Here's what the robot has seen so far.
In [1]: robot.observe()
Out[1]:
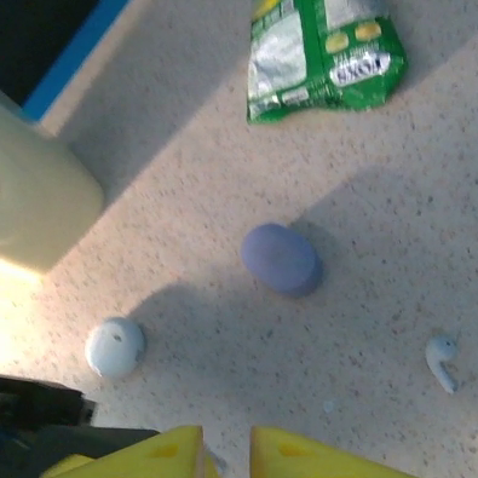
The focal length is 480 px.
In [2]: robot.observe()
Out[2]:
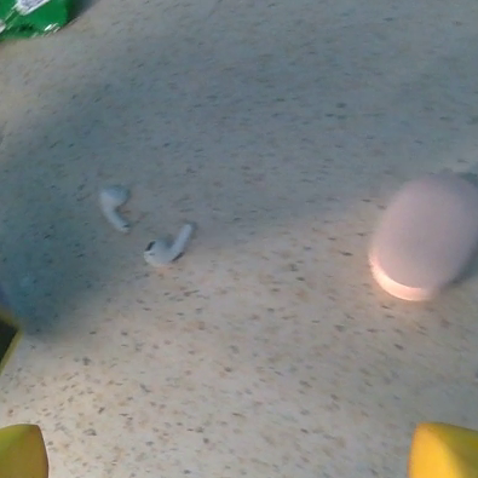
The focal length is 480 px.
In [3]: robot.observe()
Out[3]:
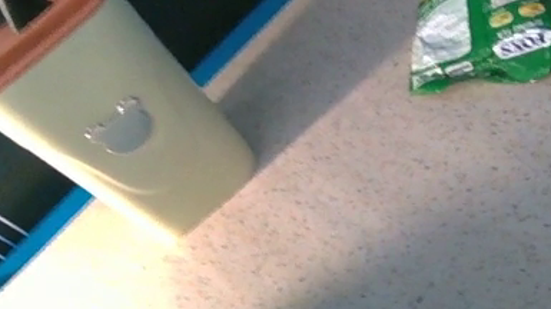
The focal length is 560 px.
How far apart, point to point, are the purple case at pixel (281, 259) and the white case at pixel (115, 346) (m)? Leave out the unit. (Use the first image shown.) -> 0.145
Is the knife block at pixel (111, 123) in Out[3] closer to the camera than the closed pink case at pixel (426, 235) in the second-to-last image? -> No
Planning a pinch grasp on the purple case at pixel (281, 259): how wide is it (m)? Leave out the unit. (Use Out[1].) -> 0.042
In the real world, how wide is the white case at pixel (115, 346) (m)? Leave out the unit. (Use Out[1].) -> 0.049
